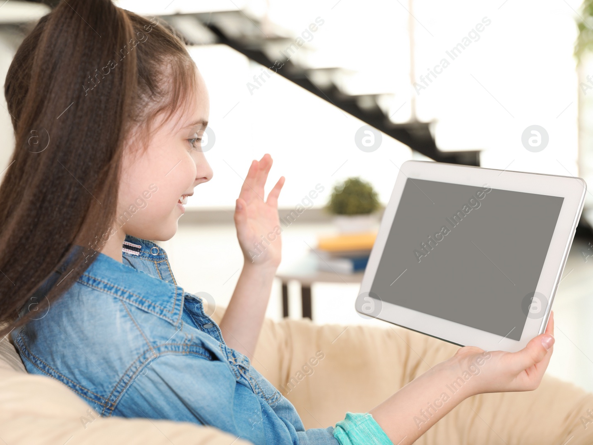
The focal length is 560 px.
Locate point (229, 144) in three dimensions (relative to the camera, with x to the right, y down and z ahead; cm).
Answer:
(-64, -74, 532)

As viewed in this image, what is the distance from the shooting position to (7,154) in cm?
362

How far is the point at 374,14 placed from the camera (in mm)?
4776

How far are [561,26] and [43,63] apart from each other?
4430 millimetres

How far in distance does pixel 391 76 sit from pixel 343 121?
0.65 meters

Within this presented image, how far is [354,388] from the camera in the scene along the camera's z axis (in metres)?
1.35

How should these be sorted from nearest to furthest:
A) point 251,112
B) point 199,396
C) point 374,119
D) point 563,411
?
point 199,396, point 563,411, point 374,119, point 251,112

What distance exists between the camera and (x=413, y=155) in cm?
568

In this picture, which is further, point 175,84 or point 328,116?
point 328,116

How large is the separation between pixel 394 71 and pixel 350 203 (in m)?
3.28

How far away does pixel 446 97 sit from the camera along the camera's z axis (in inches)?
189

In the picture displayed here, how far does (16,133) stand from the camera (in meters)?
0.76

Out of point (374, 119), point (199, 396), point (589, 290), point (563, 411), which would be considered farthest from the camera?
point (374, 119)

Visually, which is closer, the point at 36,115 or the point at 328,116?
the point at 36,115

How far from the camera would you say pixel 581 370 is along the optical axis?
2327 mm

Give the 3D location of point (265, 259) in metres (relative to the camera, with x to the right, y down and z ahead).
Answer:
(-0.06, 0.08, 1.13)

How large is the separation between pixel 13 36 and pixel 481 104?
148 inches

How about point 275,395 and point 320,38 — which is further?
point 320,38

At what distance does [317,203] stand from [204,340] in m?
5.45

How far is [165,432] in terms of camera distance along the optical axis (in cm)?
59

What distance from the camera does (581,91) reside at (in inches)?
169

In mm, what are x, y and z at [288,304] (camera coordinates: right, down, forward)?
(-36, 354, 2410)

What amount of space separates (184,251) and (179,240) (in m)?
0.48
